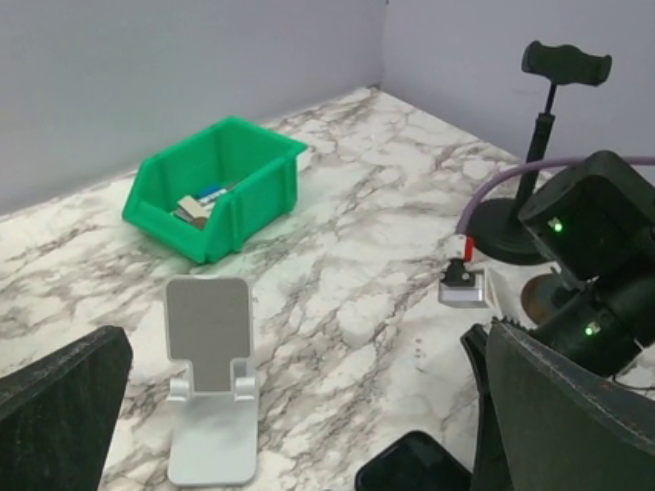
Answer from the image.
In this picture, how far from the camera is the spot at pixel 594,339, in inches? 15.2 inches.
Tell me which of the spot at pixel 502,365 and the spot at pixel 278,224 is more distant from the lens. The spot at pixel 278,224.
Quick one: depth of the spot at pixel 390,174, in inches? 31.4 inches.
farther from camera: the spot at pixel 19,75 or the spot at pixel 151,135? The spot at pixel 151,135.
